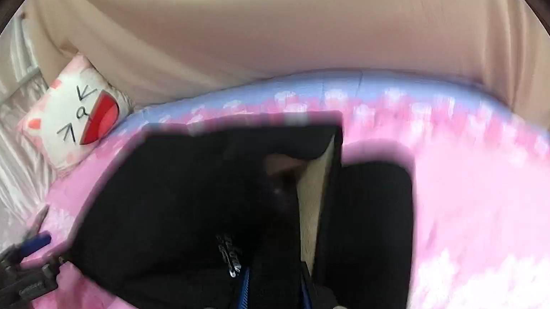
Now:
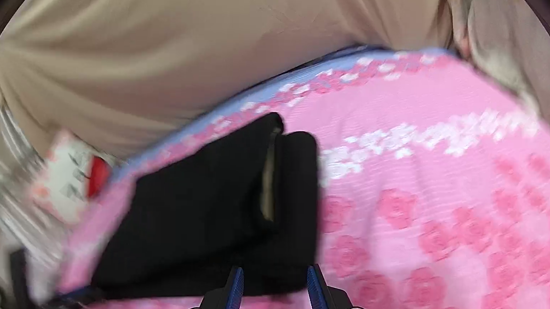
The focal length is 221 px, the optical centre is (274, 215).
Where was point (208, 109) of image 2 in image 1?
[271, 77]
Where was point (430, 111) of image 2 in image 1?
out of view
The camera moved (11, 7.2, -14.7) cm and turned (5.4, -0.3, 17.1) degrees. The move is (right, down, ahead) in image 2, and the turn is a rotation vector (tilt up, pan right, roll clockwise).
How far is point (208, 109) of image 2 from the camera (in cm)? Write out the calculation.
Match in image 1: (271, 77)
Lens distortion: too large to triangulate
Depth ≈ 57.8 cm
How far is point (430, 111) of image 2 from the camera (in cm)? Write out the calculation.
Match in image 1: out of view, so can't triangulate
Depth ≈ 20.1 cm
